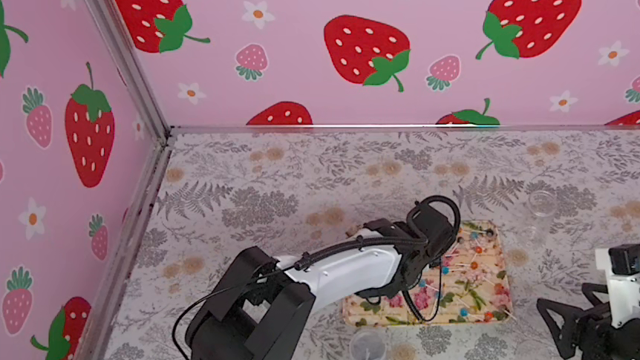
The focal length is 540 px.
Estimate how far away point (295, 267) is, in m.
0.55
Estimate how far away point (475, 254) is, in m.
1.02
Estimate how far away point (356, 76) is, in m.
1.17
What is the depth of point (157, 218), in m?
1.09
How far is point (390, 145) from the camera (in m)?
1.21
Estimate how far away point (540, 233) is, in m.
1.06
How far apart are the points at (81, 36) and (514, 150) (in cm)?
89.2
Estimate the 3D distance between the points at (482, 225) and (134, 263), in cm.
67.5
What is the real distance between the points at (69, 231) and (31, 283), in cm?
18.4
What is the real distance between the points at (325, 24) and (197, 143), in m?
0.40
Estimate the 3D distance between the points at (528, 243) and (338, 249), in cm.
54.8
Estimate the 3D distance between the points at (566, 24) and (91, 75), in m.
0.92
